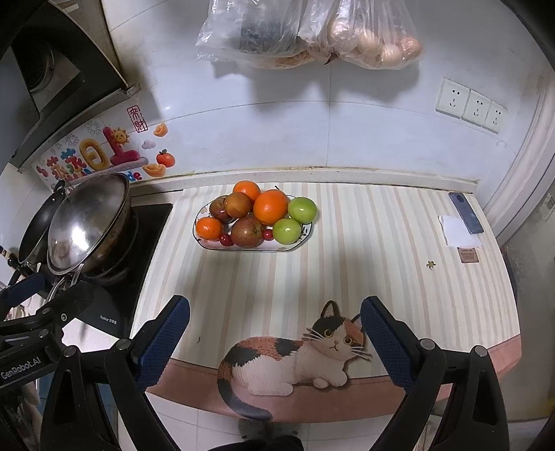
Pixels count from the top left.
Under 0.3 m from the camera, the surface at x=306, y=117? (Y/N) N
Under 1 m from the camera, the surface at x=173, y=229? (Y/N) Y
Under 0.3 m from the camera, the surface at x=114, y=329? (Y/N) N
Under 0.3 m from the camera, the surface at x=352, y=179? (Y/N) N
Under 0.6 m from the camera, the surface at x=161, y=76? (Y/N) Y
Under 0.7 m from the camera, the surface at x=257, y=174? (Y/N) Y
